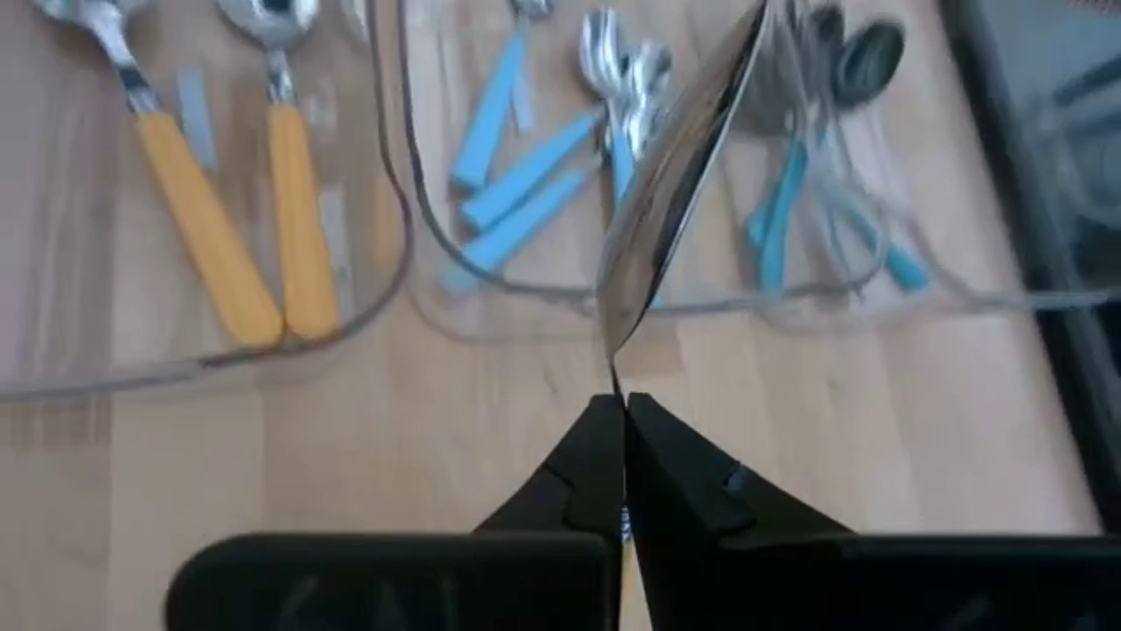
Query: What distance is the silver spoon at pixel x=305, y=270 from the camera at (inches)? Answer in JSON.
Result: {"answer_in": 8.6}
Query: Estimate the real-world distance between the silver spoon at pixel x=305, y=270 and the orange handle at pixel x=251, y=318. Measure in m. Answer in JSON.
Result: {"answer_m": 0.026}
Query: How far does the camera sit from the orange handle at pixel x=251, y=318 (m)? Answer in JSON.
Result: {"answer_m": 0.206}
